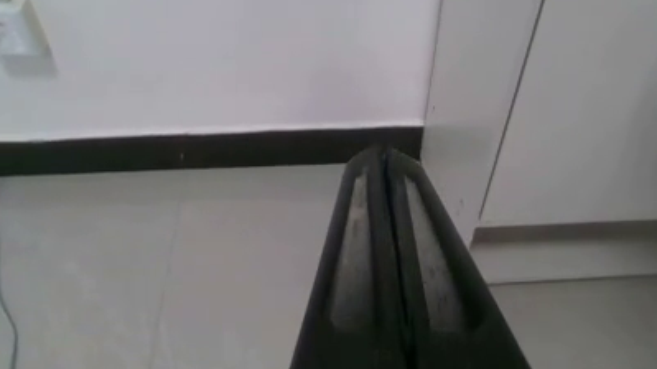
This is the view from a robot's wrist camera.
Compute the depth of the floor at x=144, y=317 in camera coordinates. Tell me briefly.
Answer:
Looks like 63.9 centimetres.
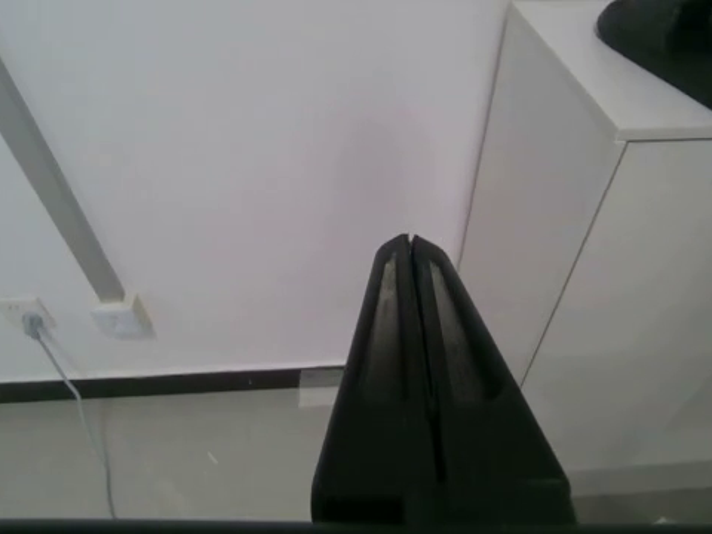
Compute the depth of the cabinet at x=640, y=267 in camera coordinates. Tell me briefly.
Answer:
Looks like 38.3 centimetres.
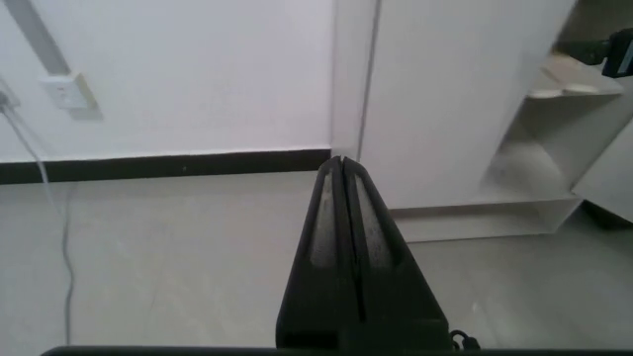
Compute the depth of the cabinet at x=446, y=99 in camera coordinates. Tell me briefly.
Answer:
Looks like 42.6 centimetres.
